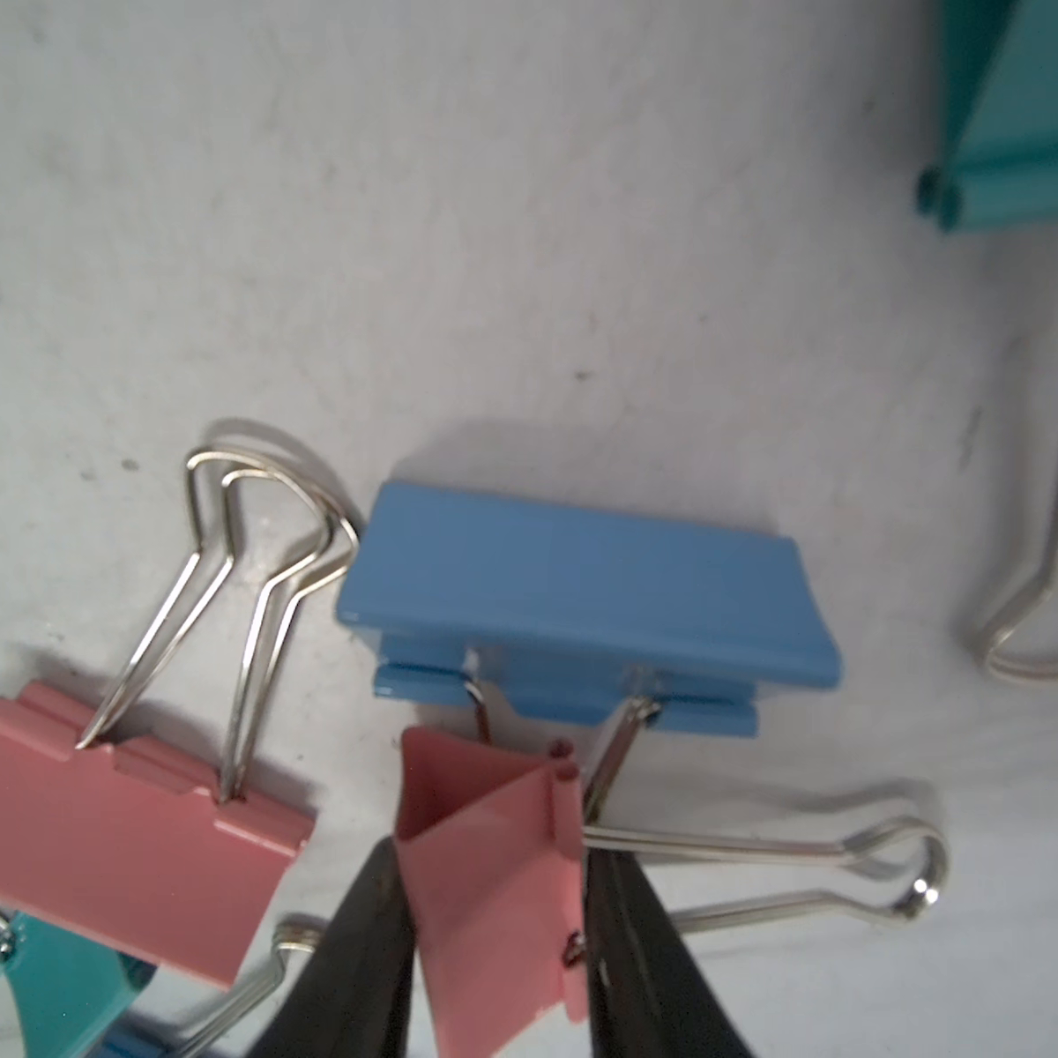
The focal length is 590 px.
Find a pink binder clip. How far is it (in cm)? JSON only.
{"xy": [481, 826], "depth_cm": 7.8}
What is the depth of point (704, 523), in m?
0.072
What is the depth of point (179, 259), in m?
0.065
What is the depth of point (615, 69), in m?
0.054
